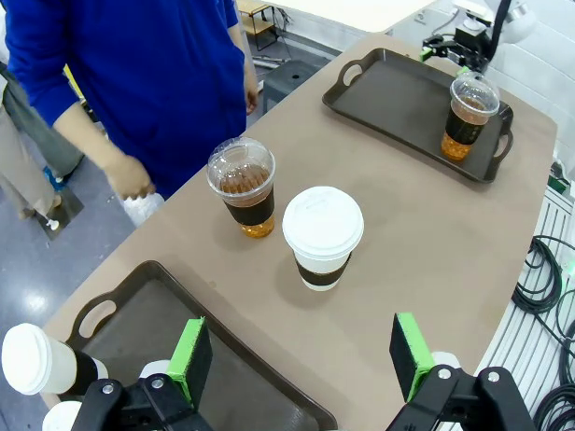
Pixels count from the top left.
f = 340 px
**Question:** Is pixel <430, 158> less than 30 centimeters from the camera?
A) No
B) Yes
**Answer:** A) No

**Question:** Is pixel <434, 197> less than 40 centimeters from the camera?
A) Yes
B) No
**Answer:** B) No

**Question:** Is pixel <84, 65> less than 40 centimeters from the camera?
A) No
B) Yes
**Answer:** A) No

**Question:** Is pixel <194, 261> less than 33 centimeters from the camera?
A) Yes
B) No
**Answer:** B) No

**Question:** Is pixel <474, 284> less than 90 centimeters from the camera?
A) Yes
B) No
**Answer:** A) Yes

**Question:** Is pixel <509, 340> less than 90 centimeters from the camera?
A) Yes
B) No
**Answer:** A) Yes

